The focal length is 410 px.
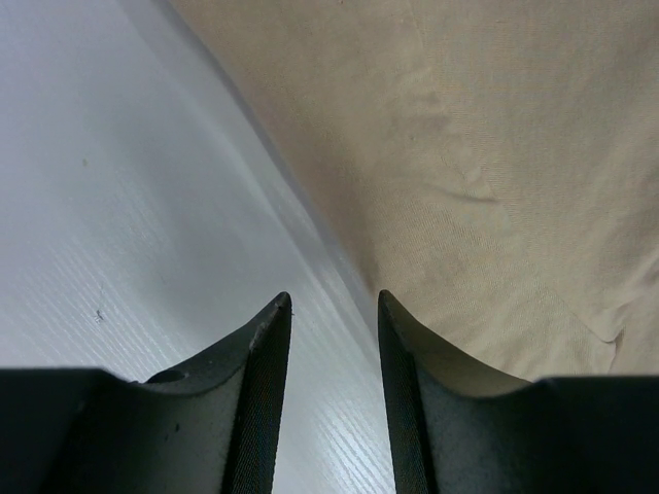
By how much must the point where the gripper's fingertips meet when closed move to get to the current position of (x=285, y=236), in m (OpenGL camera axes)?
(-0.018, 0.023, -0.009)

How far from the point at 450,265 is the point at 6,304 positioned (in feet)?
0.556

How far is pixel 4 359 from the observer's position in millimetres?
147

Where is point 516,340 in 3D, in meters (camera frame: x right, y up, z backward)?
(0.086, -0.043, -0.190)

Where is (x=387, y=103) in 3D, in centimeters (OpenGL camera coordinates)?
(1.9, 5.3, -14.8)

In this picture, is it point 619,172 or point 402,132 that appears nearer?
point 402,132

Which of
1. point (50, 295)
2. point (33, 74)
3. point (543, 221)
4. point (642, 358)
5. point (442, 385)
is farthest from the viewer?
point (642, 358)

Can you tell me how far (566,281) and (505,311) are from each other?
32 millimetres

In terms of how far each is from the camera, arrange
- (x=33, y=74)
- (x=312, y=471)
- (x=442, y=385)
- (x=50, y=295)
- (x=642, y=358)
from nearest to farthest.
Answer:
(x=442, y=385) < (x=33, y=74) < (x=50, y=295) < (x=312, y=471) < (x=642, y=358)

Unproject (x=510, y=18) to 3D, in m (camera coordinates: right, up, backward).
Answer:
(0.065, 0.085, -0.148)

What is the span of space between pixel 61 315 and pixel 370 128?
133 millimetres

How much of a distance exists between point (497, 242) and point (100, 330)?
16.4cm

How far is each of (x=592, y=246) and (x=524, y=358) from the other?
6.1 cm

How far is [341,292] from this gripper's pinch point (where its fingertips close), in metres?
0.024

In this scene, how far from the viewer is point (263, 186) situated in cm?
15.0

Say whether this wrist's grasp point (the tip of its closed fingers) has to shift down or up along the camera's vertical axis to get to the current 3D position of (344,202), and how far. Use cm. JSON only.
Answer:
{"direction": "up", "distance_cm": 3.7}

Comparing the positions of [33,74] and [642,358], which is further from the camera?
[642,358]

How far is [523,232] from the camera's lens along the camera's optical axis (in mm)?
175

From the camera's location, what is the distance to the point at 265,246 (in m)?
0.158

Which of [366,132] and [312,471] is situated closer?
[366,132]

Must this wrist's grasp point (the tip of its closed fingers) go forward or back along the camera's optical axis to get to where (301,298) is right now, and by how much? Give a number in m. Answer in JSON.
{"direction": "forward", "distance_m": 0.020}

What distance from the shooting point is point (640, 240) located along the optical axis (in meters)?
0.190

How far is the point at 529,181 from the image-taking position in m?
0.170

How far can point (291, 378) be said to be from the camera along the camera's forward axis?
0.181 meters

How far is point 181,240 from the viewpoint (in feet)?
0.489

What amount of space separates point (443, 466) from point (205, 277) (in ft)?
0.384

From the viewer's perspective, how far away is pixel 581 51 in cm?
15.7
